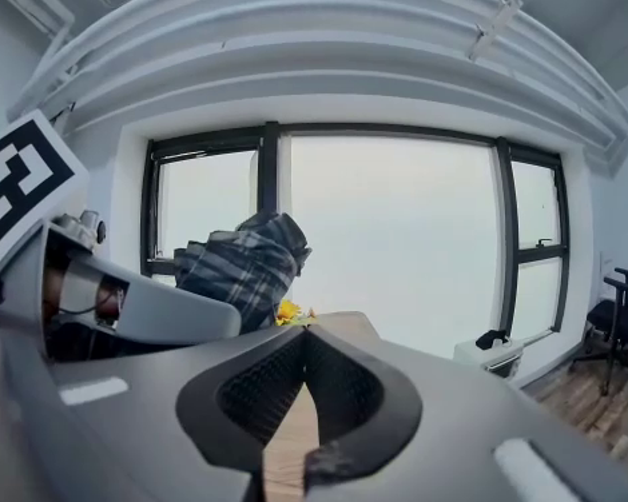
How far apart, point to point, are the umbrella at [243, 262] and the spot at [189, 231]? No need to be exact. Spell it out.
one hundred thirty-two centimetres
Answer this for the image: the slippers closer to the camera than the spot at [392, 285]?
slippers not visible
When you look at this photo, can you tell me which of the two, the spot at [336, 74] or the spot at [373, 244], is positioned farther away from the camera that took it?
the spot at [373, 244]
